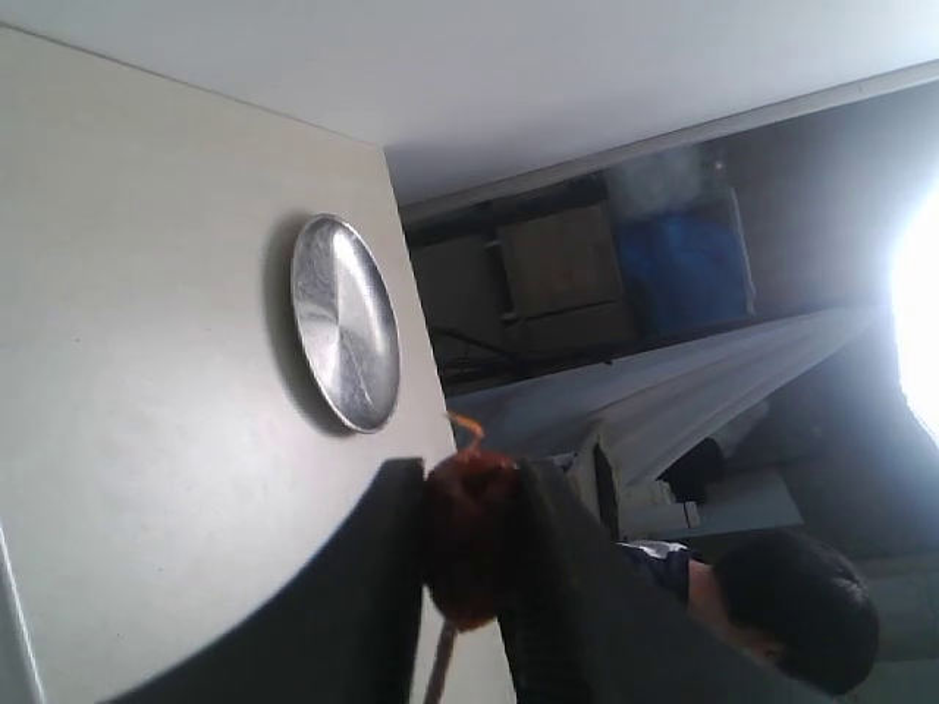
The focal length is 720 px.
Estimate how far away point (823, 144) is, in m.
3.372
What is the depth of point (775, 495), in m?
3.253
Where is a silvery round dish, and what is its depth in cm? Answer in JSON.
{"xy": [344, 314], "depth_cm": 67.7}
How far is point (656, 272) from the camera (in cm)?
350.3
